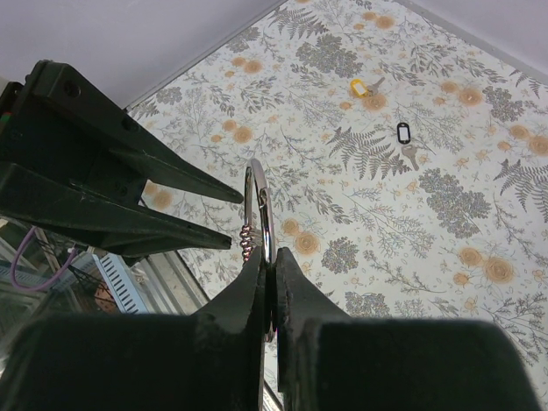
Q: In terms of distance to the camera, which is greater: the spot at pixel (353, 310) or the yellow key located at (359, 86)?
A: yellow key located at (359, 86)
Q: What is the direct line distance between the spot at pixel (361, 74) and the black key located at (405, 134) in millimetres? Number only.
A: 168
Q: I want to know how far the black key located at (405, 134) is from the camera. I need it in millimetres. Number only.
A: 623
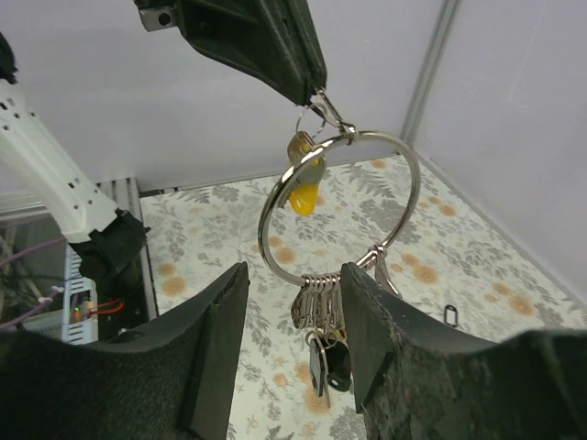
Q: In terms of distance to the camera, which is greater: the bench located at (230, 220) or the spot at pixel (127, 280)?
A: bench located at (230, 220)
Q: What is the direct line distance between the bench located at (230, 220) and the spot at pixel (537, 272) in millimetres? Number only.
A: 619
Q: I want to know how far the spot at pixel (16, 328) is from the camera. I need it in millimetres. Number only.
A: 516
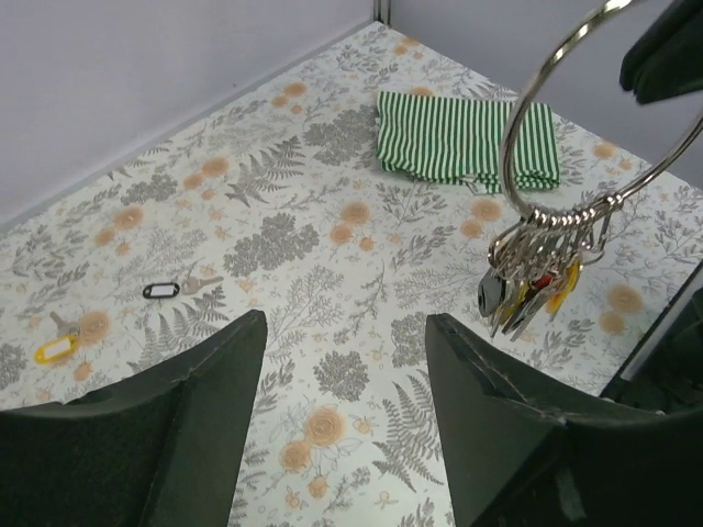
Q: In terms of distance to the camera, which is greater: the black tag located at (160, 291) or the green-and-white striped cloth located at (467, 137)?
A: green-and-white striped cloth
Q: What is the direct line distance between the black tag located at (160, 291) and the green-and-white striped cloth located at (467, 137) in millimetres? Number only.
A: 493
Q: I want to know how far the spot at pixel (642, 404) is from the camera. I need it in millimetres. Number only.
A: 440
